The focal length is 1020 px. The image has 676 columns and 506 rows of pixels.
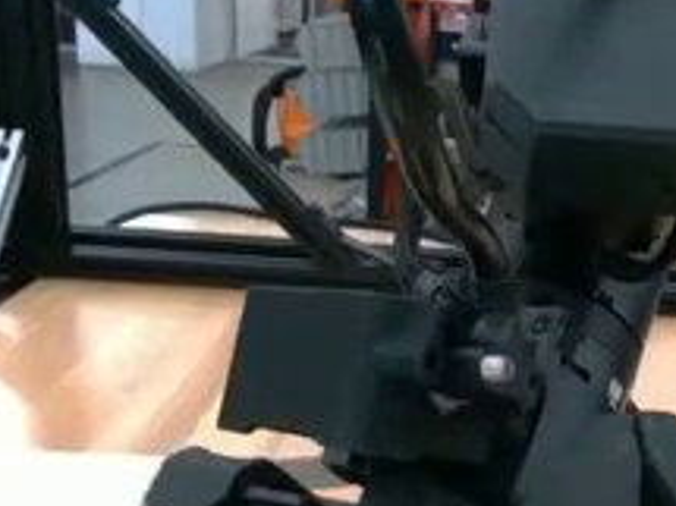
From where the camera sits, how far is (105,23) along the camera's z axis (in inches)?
27.87

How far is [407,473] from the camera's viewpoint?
0.236 m

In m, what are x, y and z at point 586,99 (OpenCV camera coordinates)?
(0.053, -0.033, 0.210)

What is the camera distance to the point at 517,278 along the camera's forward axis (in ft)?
0.782

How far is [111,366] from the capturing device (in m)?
0.622

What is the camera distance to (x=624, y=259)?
243mm

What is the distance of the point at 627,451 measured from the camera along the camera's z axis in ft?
0.293

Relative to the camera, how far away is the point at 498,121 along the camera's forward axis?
0.720 feet

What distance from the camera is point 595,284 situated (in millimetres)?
244

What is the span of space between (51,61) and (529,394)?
1.899 feet

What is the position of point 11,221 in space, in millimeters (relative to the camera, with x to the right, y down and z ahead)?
(-216, -21, 741)

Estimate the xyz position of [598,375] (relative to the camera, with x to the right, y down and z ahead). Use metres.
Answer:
(0.066, 0.031, 0.246)

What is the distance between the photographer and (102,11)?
706mm
